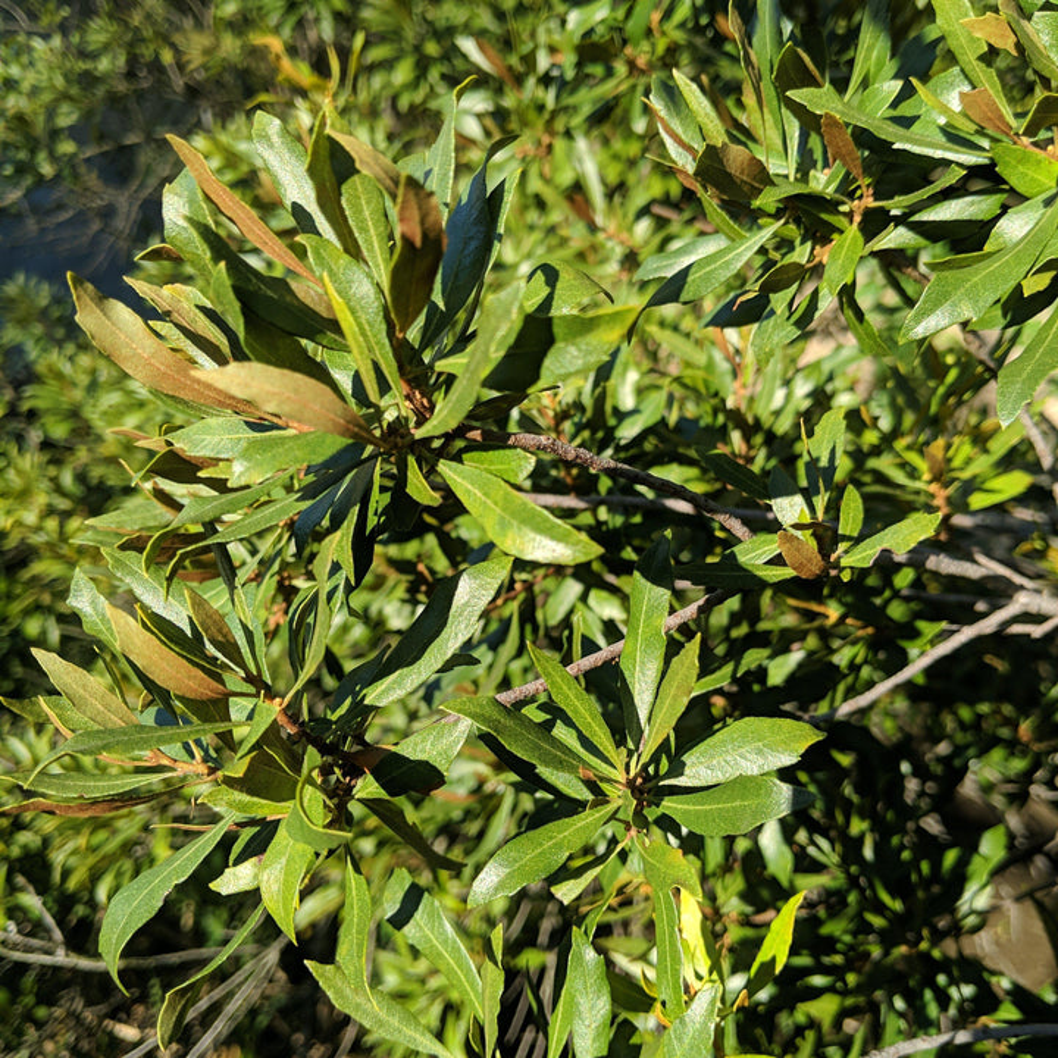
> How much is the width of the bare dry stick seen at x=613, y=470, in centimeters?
A grasp on the bare dry stick seen at x=613, y=470 requires a jaw opening of about 0.6 cm.
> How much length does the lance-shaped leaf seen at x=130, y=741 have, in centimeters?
The maximum extent of the lance-shaped leaf seen at x=130, y=741 is roughly 8.0 cm.
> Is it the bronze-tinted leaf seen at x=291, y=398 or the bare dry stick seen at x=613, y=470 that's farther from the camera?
From the camera's viewpoint, the farther of the bronze-tinted leaf seen at x=291, y=398 and the bare dry stick seen at x=613, y=470 is the bare dry stick.
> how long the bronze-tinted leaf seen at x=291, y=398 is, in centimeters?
Measured along its longest side, the bronze-tinted leaf seen at x=291, y=398 is about 6.5 cm.
